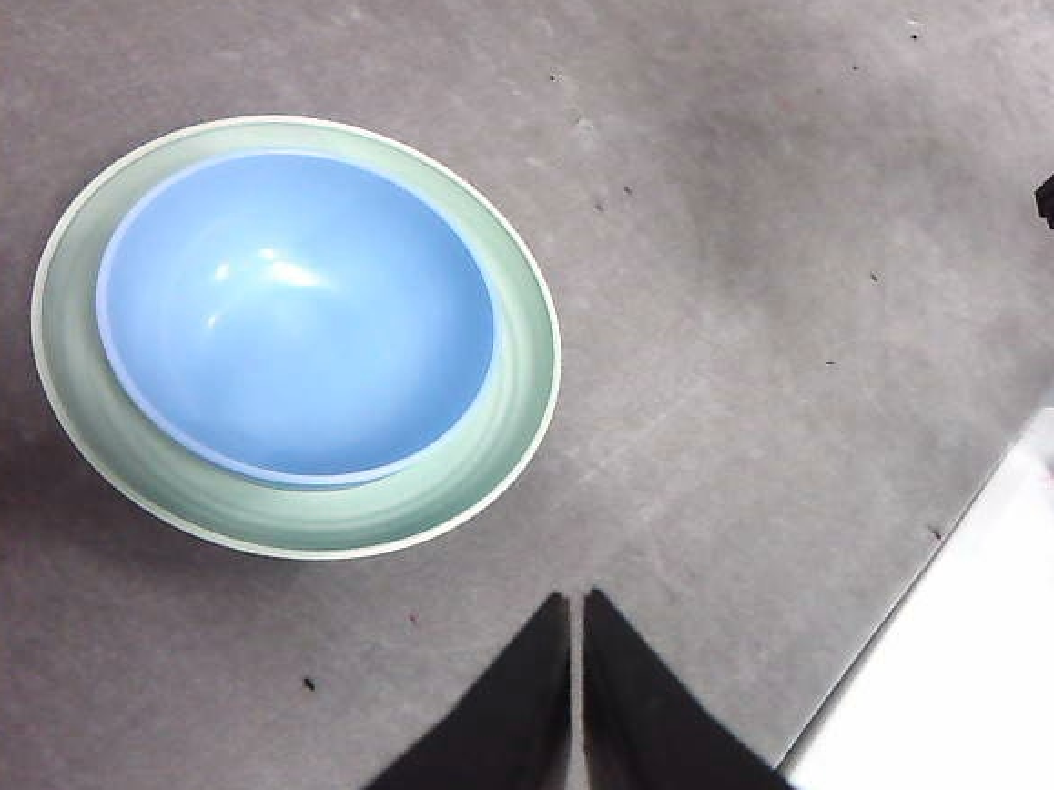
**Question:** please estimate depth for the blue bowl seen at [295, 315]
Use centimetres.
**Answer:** ~34.6cm.

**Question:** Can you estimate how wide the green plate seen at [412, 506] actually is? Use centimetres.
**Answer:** ~19.7cm.

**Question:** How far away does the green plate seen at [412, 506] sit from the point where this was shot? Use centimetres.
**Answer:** ~31.9cm.

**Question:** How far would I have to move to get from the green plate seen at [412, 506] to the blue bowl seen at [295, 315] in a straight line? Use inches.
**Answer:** ~3.8in.

